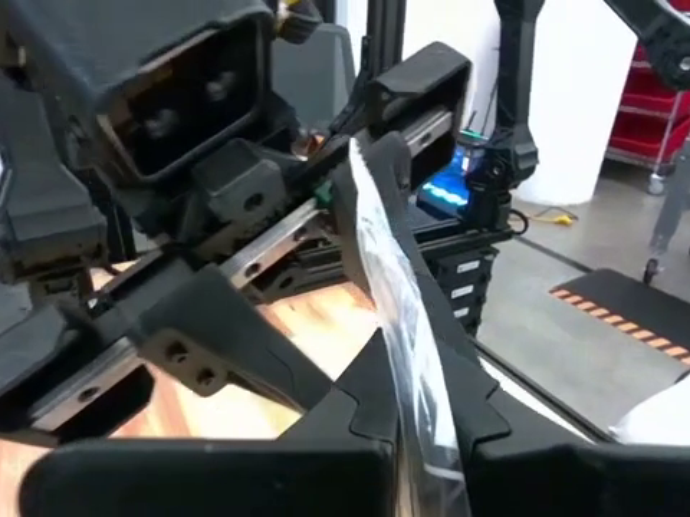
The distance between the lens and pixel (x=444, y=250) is 700 millimetres.
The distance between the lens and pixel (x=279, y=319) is 549 millimetres.
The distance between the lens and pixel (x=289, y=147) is 156 millimetres.
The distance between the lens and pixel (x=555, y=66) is 2854 millimetres.
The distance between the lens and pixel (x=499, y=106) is 691 millimetres.
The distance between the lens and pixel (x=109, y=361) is 135 millimetres.
